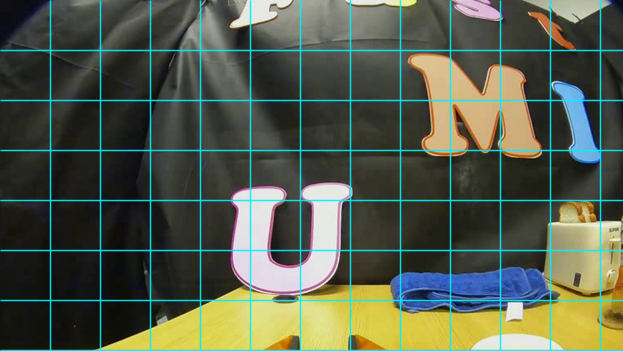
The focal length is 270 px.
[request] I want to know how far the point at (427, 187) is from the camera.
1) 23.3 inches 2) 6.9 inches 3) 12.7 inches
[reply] 1
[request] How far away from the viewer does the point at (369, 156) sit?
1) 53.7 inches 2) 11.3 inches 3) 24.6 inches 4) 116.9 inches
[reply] 3
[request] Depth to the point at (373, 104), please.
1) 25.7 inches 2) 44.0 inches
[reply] 1
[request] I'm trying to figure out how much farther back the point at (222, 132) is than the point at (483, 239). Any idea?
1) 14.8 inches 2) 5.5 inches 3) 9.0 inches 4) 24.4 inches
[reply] 3
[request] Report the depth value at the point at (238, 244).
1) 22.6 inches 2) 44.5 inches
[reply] 1
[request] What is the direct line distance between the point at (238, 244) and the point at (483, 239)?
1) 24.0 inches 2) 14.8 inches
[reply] 1
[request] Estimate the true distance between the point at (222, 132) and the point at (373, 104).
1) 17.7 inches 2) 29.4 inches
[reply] 1
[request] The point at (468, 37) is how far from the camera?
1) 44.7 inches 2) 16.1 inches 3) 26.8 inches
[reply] 3
